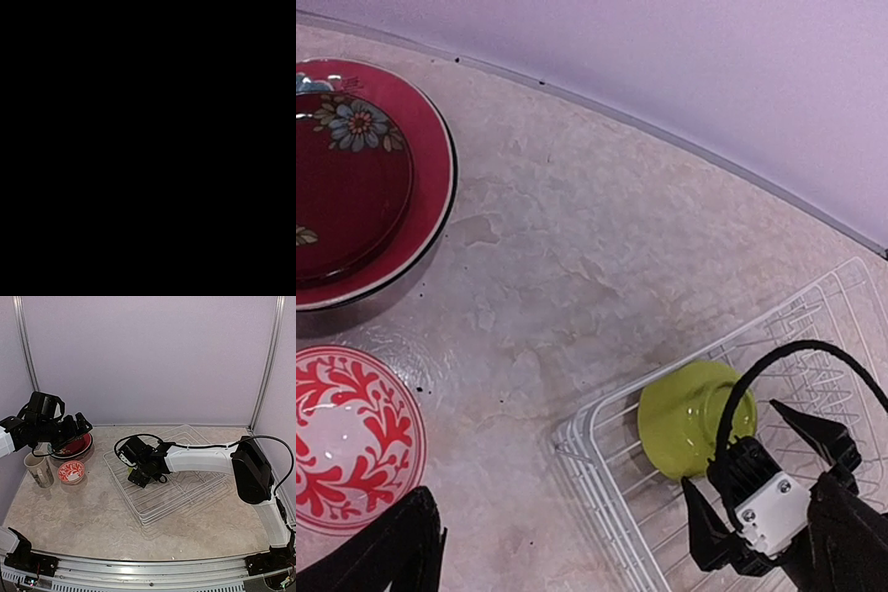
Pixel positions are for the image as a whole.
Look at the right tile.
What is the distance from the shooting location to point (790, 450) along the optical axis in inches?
17.90

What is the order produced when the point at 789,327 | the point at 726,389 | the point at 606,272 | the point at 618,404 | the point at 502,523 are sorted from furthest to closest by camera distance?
1. the point at 789,327
2. the point at 606,272
3. the point at 618,404
4. the point at 726,389
5. the point at 502,523

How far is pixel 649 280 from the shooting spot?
432 mm

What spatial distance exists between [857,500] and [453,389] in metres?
0.292

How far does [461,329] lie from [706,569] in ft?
0.838

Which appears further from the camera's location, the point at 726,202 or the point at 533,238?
the point at 726,202

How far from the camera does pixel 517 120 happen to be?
0.420 m

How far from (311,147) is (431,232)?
0.120 meters

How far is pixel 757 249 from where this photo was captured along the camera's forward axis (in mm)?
532

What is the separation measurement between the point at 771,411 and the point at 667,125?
0.379 m

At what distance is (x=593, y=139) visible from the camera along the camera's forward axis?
459 millimetres

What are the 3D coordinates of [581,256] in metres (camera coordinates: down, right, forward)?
(-0.037, -0.010, 0.405)

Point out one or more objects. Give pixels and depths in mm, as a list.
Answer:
- red flowered plate [322,185]: 263 mm
- lime-green bowl [681,418]: 314 mm
- white-and-red small bowl [337,437]: 252 mm

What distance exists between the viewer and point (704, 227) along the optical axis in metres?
0.496

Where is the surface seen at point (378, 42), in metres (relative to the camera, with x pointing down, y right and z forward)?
(-0.266, -0.229, 0.370)

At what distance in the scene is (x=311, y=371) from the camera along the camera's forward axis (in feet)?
0.777

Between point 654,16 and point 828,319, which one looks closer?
point 654,16

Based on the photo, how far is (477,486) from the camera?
299 mm
